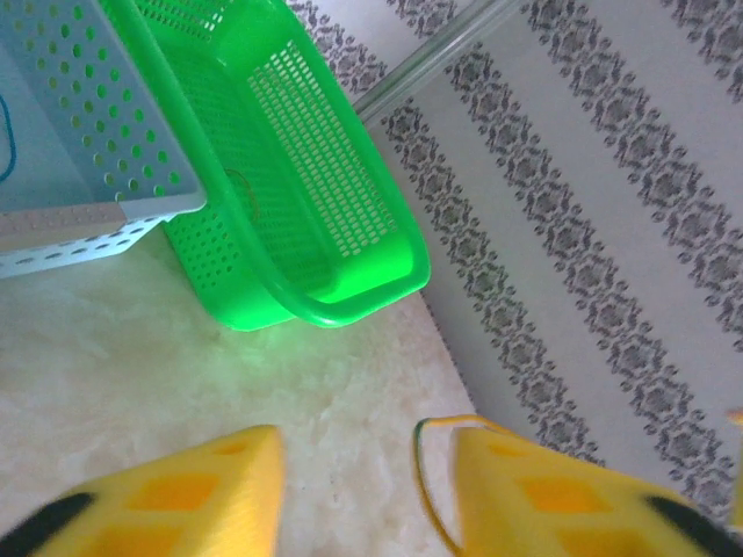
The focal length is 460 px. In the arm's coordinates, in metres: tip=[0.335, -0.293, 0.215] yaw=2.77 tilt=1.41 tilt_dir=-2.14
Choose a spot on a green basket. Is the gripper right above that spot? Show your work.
Green basket: pixel (305, 232)
Going straight down, the gripper lands: below the picture
Error right in the picture ≈ 0.103 m
Error up in the picture ≈ 0.355 m
Picture right, in the arm's axes = (cos(yaw), sin(yaw)) = (cos(2.77), sin(2.77)) = (-0.932, 0.363)
Picture up, in the arm's axes = (-sin(yaw), cos(yaw)) = (-0.363, -0.932)
Move = error right × picture right + error up × picture up = 0.103 × (-0.932, 0.363) + 0.355 × (-0.363, -0.932) = (-0.225, -0.293) m
Goal = tip + move = (0.335, -0.293) + (-0.225, -0.293) = (0.110, -0.586) m
Distance to move = √((-0.225)² + (-0.293)²) = 0.369 m
Lined up (within 0.02 m)? 0.369 ≥ 0.02, so no
